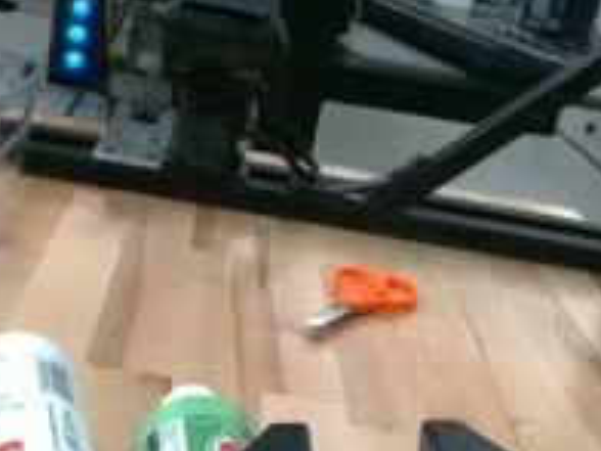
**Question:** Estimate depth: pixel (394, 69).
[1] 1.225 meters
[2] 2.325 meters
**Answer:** [1]

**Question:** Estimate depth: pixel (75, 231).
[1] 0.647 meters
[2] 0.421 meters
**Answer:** [1]

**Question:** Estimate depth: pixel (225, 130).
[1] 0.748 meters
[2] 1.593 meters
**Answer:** [1]

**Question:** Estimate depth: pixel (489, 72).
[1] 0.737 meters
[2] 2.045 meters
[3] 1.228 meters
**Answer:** [3]

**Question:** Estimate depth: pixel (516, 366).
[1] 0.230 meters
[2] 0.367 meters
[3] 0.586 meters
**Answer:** [3]

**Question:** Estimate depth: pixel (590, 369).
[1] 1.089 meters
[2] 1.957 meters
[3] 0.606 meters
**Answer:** [3]

